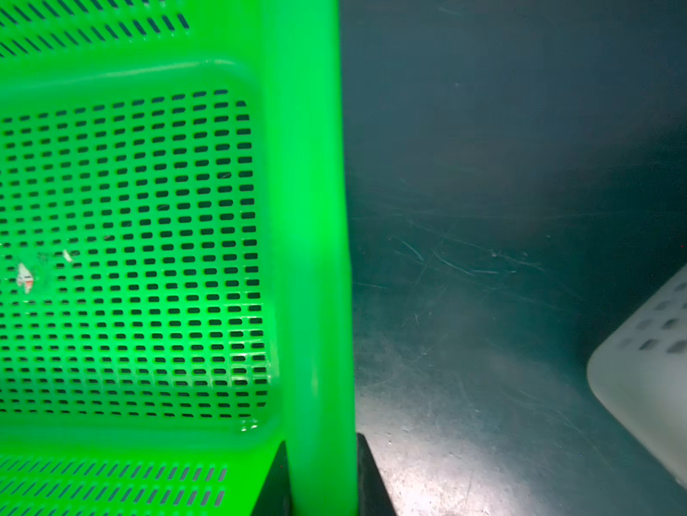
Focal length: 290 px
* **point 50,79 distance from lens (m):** 0.15
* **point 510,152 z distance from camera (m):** 0.16
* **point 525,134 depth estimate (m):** 0.16
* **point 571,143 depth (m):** 0.16
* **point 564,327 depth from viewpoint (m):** 0.16
